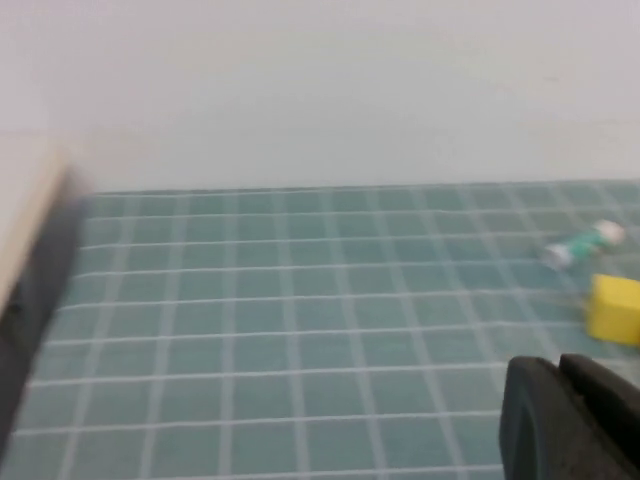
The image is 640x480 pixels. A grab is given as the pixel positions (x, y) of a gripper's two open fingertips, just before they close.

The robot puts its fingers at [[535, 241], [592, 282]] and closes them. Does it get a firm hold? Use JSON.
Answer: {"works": true}

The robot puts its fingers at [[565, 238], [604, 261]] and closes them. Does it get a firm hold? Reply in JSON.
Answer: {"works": true}

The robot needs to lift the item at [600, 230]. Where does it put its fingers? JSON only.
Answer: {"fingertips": [[561, 239], [601, 264]]}

